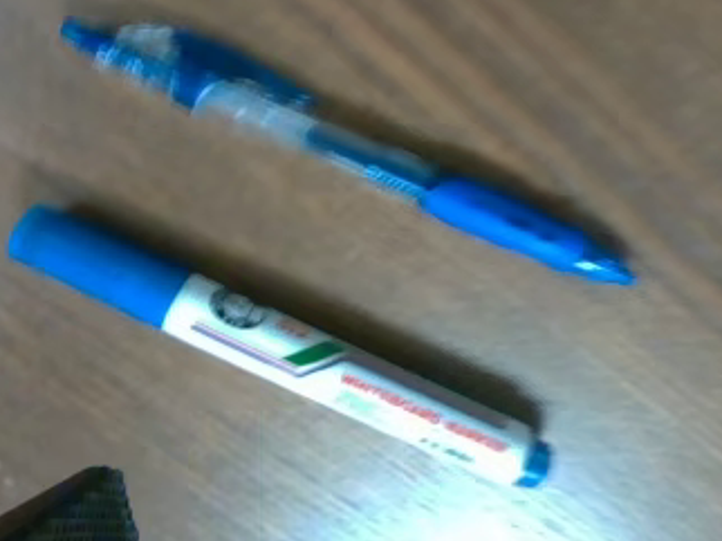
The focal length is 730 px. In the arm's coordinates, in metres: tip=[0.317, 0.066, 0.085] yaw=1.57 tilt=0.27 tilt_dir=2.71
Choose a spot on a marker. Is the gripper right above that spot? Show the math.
Marker: pixel (169, 297)
Where the gripper would land: (428, 308)
Error right in the image ≈ -0.060 m
Error up in the image ≈ 0.007 m
Image right, in the arm's axes = (cos(yaw), sin(yaw)) = (cos(1.57), sin(1.57)) = (0.001, 1.000)
Image up, in the arm's axes = (-sin(yaw), cos(yaw)) = (-1.000, 0.001)
Move = error right · image right + error up · image up = -0.060 · (0.001, 1.000) + 0.007 · (-1.000, 0.001) = (-0.007, -0.060) m
Goal = tip + move = (0.317, 0.066) + (-0.007, -0.060) = (0.310, 0.006) m
Distance to move = √((-0.007)² + (-0.060)²) = 0.060 m
Lined up (within 0.02 m)? 0.060 ≥ 0.02, so no
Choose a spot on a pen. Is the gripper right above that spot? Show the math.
Pen: pixel (214, 81)
Where the gripper would land: (428, 308)
Error right in the image ≈ -0.048 m
Error up in the image ≈ 0.056 m
Image right, in the arm's axes = (cos(yaw), sin(yaw)) = (cos(1.57), sin(1.57)) = (0.001, 1.000)
Image up, in the arm's axes = (-sin(yaw), cos(yaw)) = (-1.000, 0.001)
Move = error right · image right + error up · image up = -0.048 · (0.001, 1.000) + 0.056 · (-1.000, 0.001) = (-0.056, -0.048) m
Goal = tip + move = (0.317, 0.066) + (-0.056, -0.048) = (0.261, 0.018) m
Distance to move = √((-0.056)² + (-0.048)²) = 0.074 m
Lined up (within 0.02 m)? 0.074 ≥ 0.02, so no
